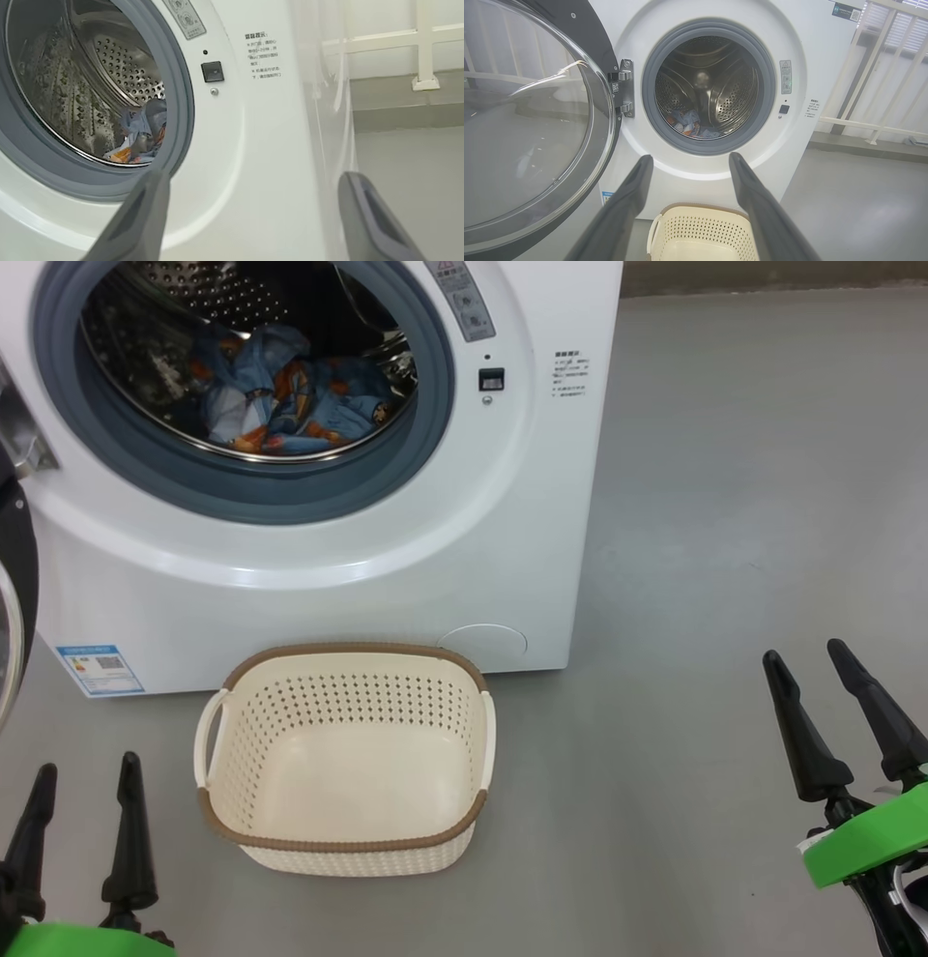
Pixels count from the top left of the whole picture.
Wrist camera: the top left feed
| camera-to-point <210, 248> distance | 533 mm |
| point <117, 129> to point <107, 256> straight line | 725 mm |
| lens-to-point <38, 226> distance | 625 mm |
